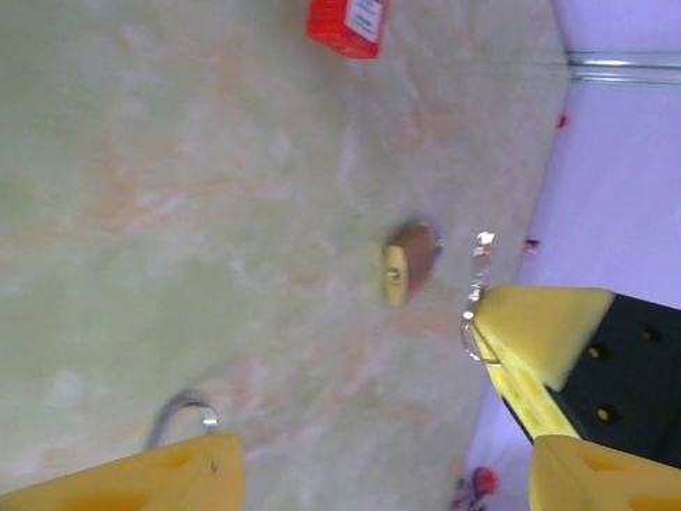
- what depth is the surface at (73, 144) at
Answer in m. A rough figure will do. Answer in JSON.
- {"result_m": 0.19}
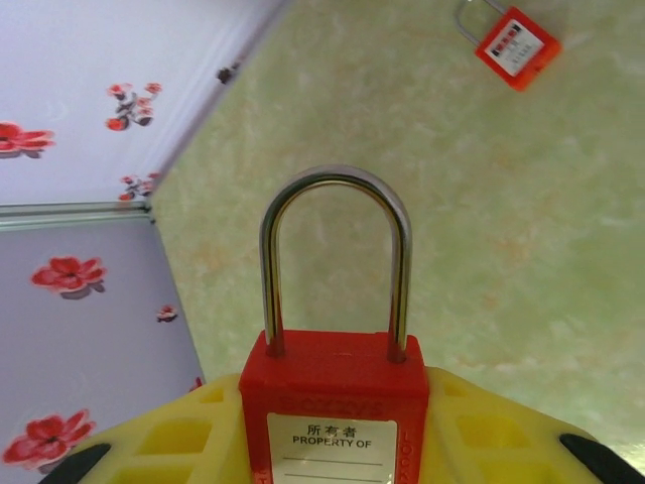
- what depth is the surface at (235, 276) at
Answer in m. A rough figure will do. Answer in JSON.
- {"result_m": 0.60}
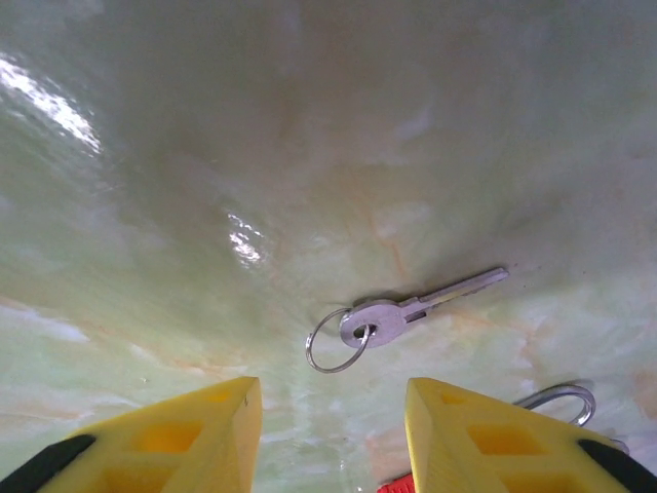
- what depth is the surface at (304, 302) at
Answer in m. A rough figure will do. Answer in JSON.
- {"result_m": 0.09}
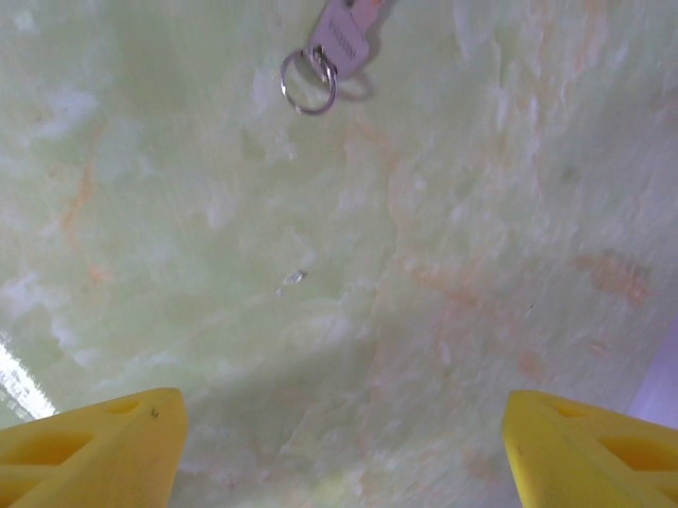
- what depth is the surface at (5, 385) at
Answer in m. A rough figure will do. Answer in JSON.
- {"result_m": 0.14}
